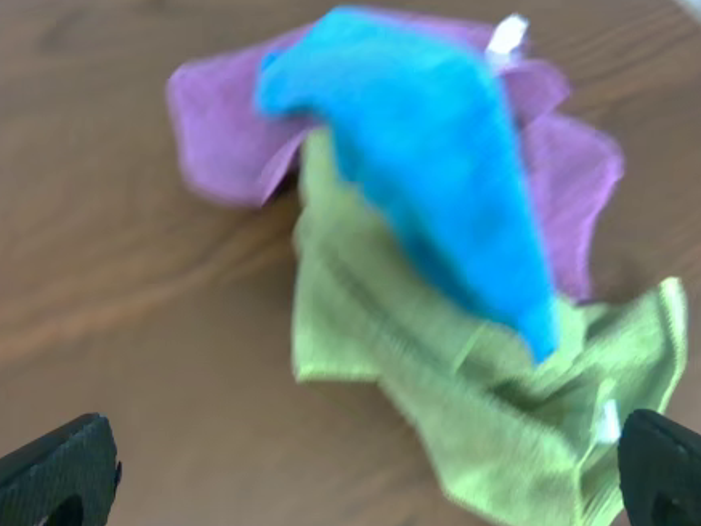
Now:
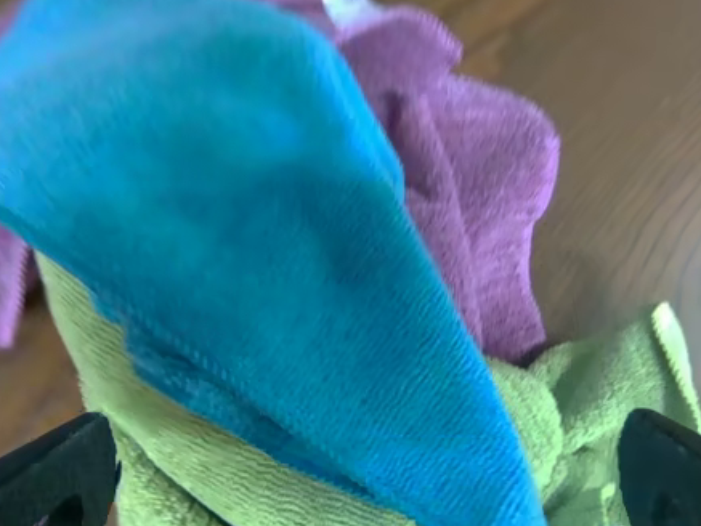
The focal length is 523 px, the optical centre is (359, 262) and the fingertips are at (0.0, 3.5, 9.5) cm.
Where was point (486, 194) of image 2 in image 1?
[567, 185]
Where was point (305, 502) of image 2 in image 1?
[422, 299]
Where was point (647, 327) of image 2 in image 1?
[656, 292]
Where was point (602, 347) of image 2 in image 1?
[626, 309]
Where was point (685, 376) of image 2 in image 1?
[677, 332]
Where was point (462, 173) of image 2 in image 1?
[555, 169]
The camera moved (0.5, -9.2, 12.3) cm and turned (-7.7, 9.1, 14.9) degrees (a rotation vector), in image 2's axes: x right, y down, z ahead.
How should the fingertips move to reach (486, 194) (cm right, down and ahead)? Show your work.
Same point in image 1: (567, 185)
Lens distortion: small
Corrected for the turn = (567, 185) rotated by (7.7, -9.1, -14.9) degrees = (447, 77)
Shift in y = 77 - 194 = -117 px
Pixels from centre = 77 - 262 = -185 px
Depth = (focal length × move down - pixels from centre × move ahead) / shift = (523 × (-9.2) - (-185) × 12.3) / (-117) = (-4811.6 - (-2275.5)) / (-117) = -2536.1 / (-117) = 21.7 cm
Right of the camera = (x - centre x) × depth / focal length = (486 - 359) × 21.7 / 523 = 5.3 cm
Down from the camera = (y - centre y) × depth / focal length = (194 - 262) × 21.7 / 523 = -2.8 cm
Offset = (right, down, depth) - fingertips = (5.3, -2.8, 21.7) - (0.0, 3.5, 9.5) = (5.3, -6.3, 12.2) cm
Between the fingers? no
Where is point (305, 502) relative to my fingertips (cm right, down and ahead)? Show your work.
Same point in image 1: (422, 299)
Lens distortion: small
Corrected for the turn = (422, 299) rotated by (7.7, -9.1, -14.9) degrees = (338, 223)
Shift in y = 223 - 502 = -279 px
Pixels from centre = 223 - 262 = -39 px
Depth = (focal length × move down - pixels from centre × move ahead) / shift = (523 × (-9.2) - (-39) × 12.3) / (-279) = (-4811.6 - (-479.7)) / (-279) = -4331.9 / (-279) = 15.5 cm
Right of the camera = (x - centre x) × depth / focal length = (305 - 359) × 15.5 / 523 = -1.6 cm
Down from the camera = (y - centre y) × depth / focal length = (502 - 262) × 15.5 / 523 = 7.1 cm
Offset = (right, down, depth) - fingertips = (-1.6, 7.1, 15.5) - (0.0, 3.5, 9.5) = (-1.6, 3.6, 6.0) cm
Between the fingers? no
